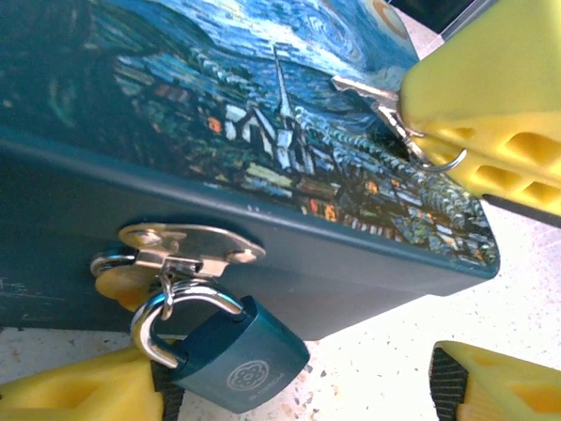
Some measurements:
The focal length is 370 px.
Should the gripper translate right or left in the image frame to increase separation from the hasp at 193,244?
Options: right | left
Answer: right
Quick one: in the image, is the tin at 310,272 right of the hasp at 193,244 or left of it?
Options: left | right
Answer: right
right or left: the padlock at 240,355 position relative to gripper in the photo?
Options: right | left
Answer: left
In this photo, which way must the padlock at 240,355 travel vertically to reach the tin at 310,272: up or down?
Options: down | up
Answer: up
